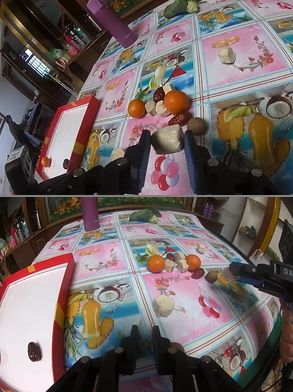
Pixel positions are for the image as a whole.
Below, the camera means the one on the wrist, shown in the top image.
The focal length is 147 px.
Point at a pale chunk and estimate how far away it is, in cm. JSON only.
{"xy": [167, 139], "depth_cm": 11.9}
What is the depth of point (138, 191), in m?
0.067
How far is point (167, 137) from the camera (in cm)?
11.9
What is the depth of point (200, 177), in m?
0.069
